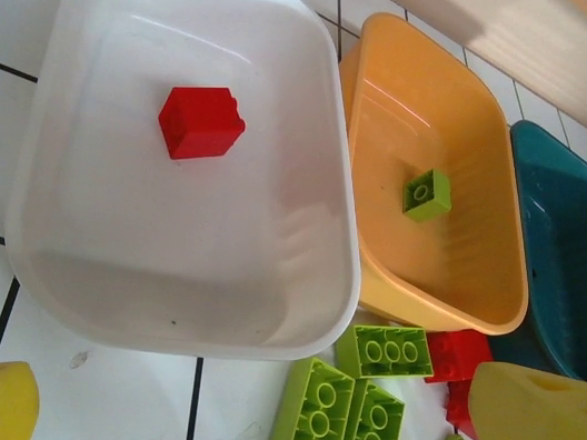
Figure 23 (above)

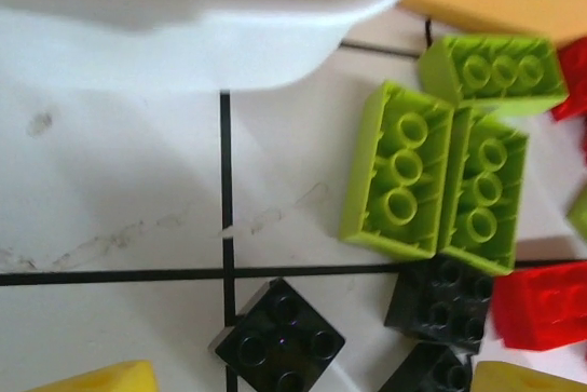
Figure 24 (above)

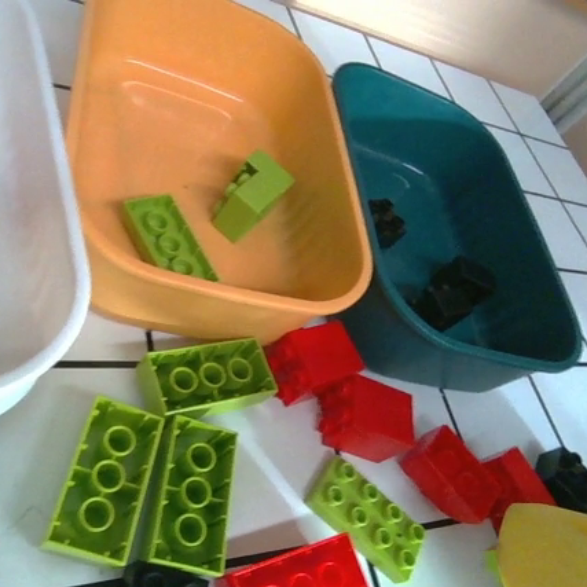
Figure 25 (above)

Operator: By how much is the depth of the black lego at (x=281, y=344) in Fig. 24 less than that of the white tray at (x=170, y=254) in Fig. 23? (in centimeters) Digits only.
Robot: 11.6
